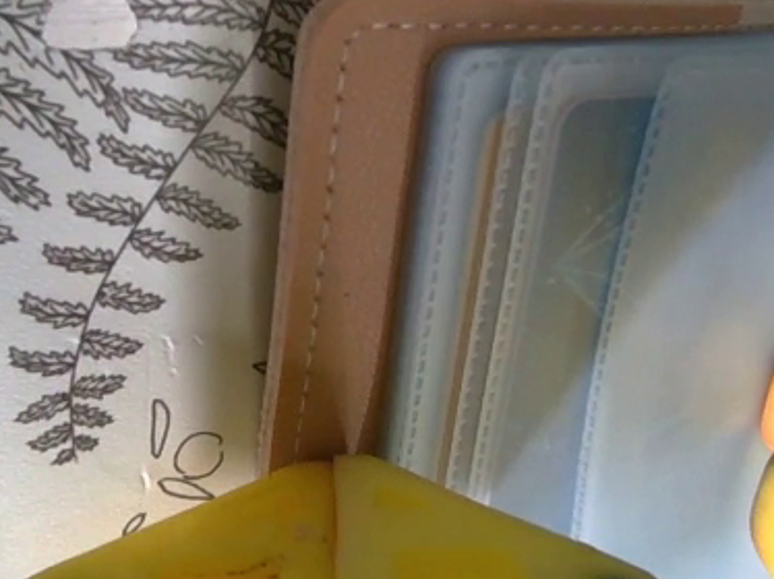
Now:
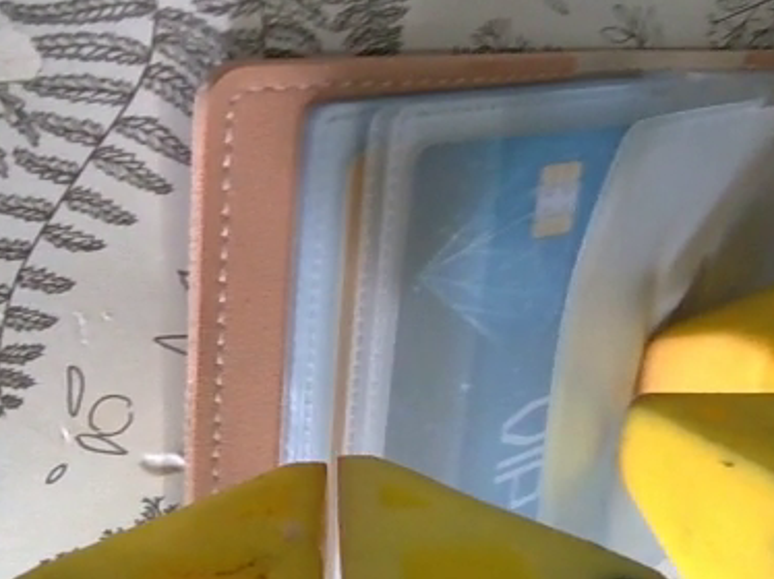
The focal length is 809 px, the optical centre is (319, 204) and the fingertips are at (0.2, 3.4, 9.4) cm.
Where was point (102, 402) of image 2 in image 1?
[190, 440]
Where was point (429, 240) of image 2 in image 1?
[570, 222]
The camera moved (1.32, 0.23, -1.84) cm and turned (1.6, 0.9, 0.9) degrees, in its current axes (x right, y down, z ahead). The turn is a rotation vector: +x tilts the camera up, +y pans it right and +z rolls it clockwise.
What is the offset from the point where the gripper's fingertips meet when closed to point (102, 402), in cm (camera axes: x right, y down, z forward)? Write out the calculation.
Same point in image 1: (190, 440)
Lens distortion: small
Corrected for the turn = (190, 440) rotated by (-1.6, -0.9, -0.9) degrees = (180, 468)
Disparity in x = 180 - 102 = 78 px
Pixels from centre = 180 - 319 = -139 px
Depth = (focal length * move right - pixels from centre * move ahead) / disparity = (809 * 1.32 - (-139) * (-1.84)) / 78 = (1067.88 - 255.76) / 78 = 812.12 / 78 = 10.4 cm
Right of the camera = (x - centre x) * depth / focal length = (102 - 319) * 10.4 / 809 = -2.8 cm
Down from the camera = (y - centre y) * depth / focal length = (402 - 204) * 10.4 / 809 = 2.5 cm
Offset = (right, down, depth) - fingertips = (-2.8, 2.5, 10.4) - (0.2, 3.4, 9.4) = (-3.0, -0.9, 1.0) cm
Would the fingertips close on that exact spot? maybe
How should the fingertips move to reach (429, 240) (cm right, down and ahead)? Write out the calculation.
Same point in image 1: (570, 222)
Lens distortion: small
Corrected for the turn = (570, 222) rotated by (-1.6, -0.9, -0.9) degrees = (557, 241)
Disparity in x = 557 - 429 = 128 px
Pixels from centre = 557 - 319 = 238 px
Depth = (focal length * move right - pixels from centre * move ahead) / disparity = (809 * 1.32 - 238 * (-1.84)) / 128 = (1067.88 - (-437.92)) / 128 = 1505.8 / 128 = 11.8 cm
Right of the camera = (x - centre x) * depth / focal length = (429 - 319) * 11.8 / 809 = 1.6 cm
Down from the camera = (y - centre y) * depth / focal length = (240 - 204) * 11.8 / 809 = 0.5 cm
Offset = (right, down, depth) - fingertips = (1.6, 0.5, 11.8) - (0.2, 3.4, 9.4) = (1.4, -2.9, 2.4) cm
Would the fingertips close on that exact spot? no
